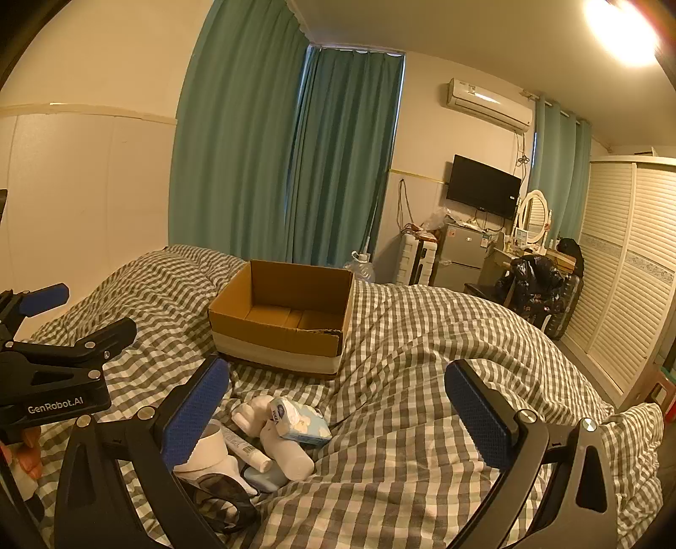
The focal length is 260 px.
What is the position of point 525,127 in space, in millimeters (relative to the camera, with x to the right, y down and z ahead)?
(1847, -1540, 1716)

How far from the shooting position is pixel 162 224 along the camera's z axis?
0.89 m

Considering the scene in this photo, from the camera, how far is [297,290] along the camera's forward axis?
0.55 m

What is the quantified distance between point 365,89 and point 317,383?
2.62 meters

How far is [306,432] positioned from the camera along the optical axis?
0.843 feet

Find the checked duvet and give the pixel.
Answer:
(423, 338)

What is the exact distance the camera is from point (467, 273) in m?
2.02

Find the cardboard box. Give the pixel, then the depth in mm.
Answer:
(281,315), 551 mm

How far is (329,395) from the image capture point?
0.39 meters

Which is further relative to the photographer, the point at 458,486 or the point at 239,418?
the point at 239,418

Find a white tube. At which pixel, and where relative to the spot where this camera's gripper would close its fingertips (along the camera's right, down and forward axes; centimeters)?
[247,448], offset (-9.9, 14.3, 10.2)

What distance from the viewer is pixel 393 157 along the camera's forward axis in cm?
220.8

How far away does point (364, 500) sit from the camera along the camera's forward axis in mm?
144

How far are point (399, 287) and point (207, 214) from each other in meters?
1.15

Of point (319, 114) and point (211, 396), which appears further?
point (319, 114)

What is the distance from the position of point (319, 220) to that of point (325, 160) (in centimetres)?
60.9

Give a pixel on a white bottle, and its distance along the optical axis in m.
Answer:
[287,454], 0.226 m

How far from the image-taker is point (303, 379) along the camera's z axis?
419 millimetres

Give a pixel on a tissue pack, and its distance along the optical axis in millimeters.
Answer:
[301,422], 260 millimeters

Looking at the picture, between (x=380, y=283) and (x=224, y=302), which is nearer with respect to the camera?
(x=224, y=302)

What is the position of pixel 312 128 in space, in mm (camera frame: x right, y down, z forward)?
(-247, -1525, 2236)

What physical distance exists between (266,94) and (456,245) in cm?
188.2
